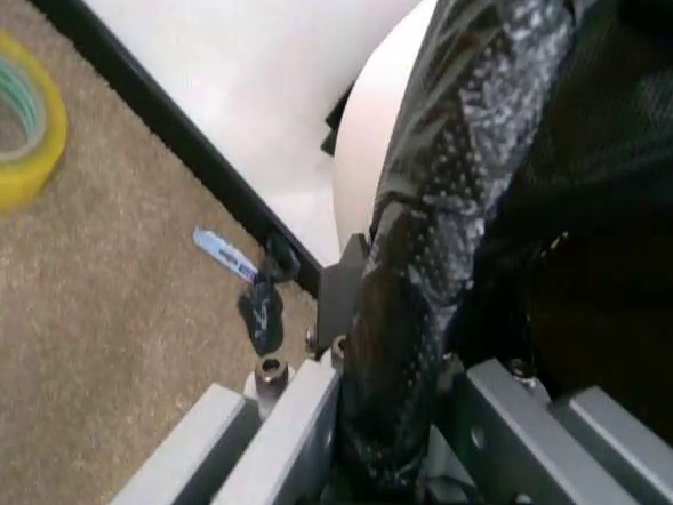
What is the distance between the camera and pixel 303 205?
20.74 inches

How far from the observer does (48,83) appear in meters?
0.364

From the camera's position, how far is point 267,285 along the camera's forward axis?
0.561m

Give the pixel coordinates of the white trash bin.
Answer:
(373, 162)

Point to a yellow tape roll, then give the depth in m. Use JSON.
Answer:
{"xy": [7, 127], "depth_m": 0.358}

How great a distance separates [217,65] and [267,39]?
0.229 feet

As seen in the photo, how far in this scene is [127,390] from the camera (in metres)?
0.387

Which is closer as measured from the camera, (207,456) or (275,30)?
(207,456)

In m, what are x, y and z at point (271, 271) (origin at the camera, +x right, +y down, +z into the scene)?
(-0.099, 0.022, 0.568)

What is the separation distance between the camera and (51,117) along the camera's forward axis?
0.359 m

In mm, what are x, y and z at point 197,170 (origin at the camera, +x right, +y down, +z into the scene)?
(-192, -85, 512)

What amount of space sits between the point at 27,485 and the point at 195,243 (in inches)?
9.92

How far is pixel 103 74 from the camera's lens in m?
0.447

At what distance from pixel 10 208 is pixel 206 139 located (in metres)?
0.212

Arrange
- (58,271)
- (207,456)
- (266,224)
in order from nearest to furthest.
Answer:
(207,456), (58,271), (266,224)

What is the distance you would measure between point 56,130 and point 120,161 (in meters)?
0.085

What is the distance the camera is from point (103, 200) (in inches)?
16.40

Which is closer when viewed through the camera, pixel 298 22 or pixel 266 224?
pixel 298 22

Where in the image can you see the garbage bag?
[407, 322]

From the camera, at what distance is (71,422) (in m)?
0.344
